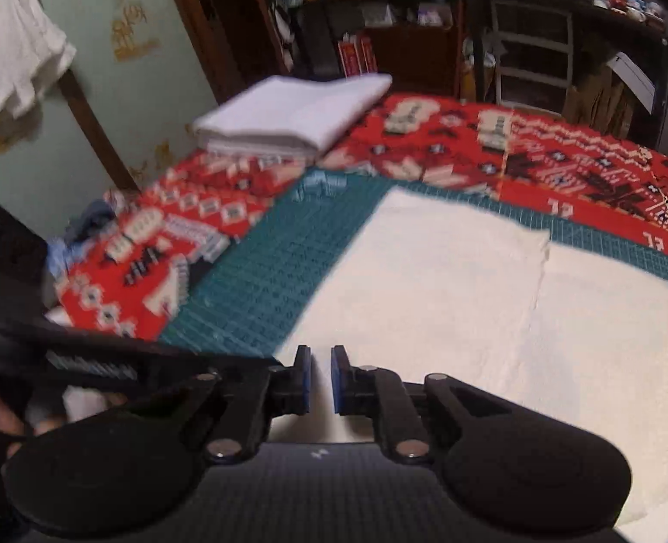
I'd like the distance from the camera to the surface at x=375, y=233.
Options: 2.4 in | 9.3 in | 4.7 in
9.3 in
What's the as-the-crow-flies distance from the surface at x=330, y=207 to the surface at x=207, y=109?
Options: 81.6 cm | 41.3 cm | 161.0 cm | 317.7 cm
161.0 cm
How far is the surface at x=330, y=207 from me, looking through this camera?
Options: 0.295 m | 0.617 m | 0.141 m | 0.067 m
0.295 m
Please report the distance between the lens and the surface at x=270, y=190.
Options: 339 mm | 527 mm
339 mm
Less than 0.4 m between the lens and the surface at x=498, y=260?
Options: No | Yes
Yes
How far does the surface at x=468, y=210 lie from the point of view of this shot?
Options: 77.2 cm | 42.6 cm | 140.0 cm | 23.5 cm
23.5 cm
